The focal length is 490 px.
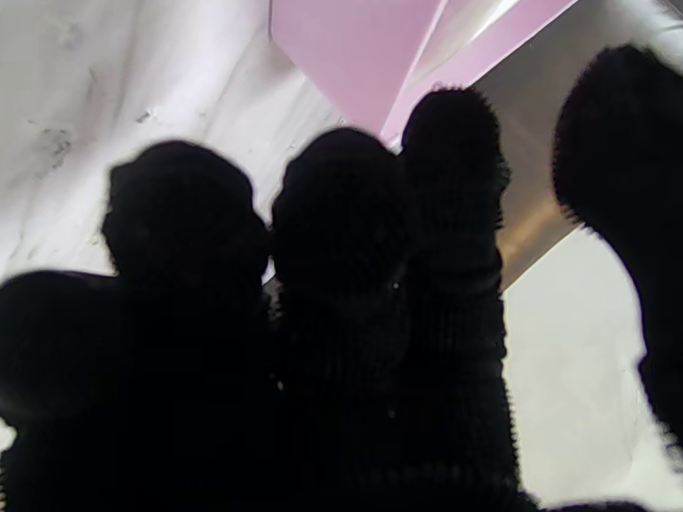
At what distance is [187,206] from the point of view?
7.8 cm

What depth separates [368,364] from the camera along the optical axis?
8.9 centimetres

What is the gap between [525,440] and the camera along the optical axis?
0.492 metres

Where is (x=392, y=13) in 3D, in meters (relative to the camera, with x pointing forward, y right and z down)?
(0.142, 0.015, -0.072)

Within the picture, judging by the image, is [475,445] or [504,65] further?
[504,65]

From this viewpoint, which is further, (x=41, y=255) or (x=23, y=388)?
(x=41, y=255)

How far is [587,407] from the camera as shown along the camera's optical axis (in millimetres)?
486

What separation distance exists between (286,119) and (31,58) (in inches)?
5.69

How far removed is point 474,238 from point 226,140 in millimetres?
145

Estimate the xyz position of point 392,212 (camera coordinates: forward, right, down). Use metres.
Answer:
(0.081, 0.008, -0.007)

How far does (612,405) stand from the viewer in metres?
0.483

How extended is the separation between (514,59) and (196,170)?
529mm

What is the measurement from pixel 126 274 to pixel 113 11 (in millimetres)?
82

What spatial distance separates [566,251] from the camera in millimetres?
504

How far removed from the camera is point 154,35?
0.450 ft

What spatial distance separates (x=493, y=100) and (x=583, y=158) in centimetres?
48.4

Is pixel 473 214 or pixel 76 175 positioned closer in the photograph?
pixel 473 214

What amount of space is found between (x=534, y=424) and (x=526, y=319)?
4.01 inches

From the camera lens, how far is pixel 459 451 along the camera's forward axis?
0.352 ft

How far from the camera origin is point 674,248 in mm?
69

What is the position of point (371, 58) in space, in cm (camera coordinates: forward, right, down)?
(16.0, 1.0, -6.6)

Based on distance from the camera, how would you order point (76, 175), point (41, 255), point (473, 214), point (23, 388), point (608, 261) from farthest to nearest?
point (608, 261) → point (41, 255) → point (76, 175) → point (473, 214) → point (23, 388)

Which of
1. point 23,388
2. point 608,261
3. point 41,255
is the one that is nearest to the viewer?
point 23,388
